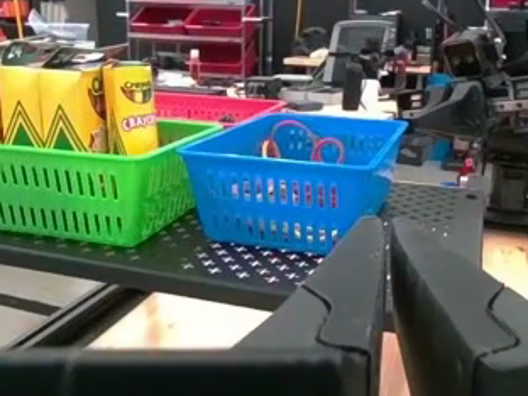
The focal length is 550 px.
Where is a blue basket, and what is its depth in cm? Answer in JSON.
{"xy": [285, 203], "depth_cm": 29.9}
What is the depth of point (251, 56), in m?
4.74
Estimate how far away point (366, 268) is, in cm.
8.1
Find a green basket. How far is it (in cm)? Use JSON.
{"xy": [104, 198], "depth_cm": 29.8}
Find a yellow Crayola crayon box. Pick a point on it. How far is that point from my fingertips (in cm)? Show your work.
Where the fingertips would meet: pixel (390, 248), depth ~ 11.0 cm
Yellow Crayola crayon box: pixel (129, 80), depth ~ 33.3 cm
Ahead = object depth - fingertip depth = 33.3 - 11.0 = 22.3 cm
Right of the fingertips ~ -13.8 cm
Down from the fingertips ~ -6.3 cm
Total distance = sqrt(ahead**2 + right**2 + down**2) = sqrt(22.3**2 + (-13.8)**2 + (-6.3)**2) = 27.0 cm
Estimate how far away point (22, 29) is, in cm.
238.9
